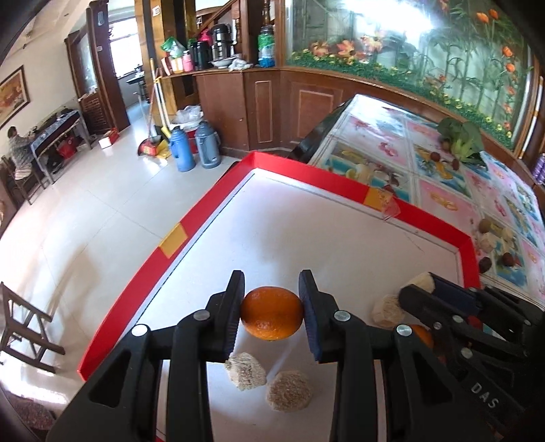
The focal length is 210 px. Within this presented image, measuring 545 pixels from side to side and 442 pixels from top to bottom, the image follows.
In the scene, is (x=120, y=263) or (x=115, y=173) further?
(x=115, y=173)

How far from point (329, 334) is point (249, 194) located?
0.159 metres

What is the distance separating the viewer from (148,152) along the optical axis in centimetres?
172.0

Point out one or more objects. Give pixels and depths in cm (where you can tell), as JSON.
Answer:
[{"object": "tiled floor", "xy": [84, 221]}, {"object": "red-rimmed tray", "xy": [307, 180], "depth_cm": 20.8}]

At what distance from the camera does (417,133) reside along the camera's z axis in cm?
37.9

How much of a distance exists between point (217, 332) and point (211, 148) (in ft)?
5.027

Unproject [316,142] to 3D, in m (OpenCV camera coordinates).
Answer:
(0.069, -0.122, 0.293)

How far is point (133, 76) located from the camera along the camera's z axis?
259.7 centimetres

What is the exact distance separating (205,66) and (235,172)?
57.26 inches

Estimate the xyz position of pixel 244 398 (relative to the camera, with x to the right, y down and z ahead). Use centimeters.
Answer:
(-1.6, 10.6, 9.4)

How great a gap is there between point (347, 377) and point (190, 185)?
152.0 cm

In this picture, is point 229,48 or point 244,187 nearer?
point 244,187

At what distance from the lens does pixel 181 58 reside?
43.49 inches

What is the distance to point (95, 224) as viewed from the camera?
117.3 cm

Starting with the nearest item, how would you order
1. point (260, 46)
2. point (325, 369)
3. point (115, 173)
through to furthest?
point (325, 369), point (260, 46), point (115, 173)

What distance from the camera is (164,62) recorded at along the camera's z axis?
3.767 feet

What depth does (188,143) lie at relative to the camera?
4.651 ft

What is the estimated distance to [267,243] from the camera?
17.0 cm
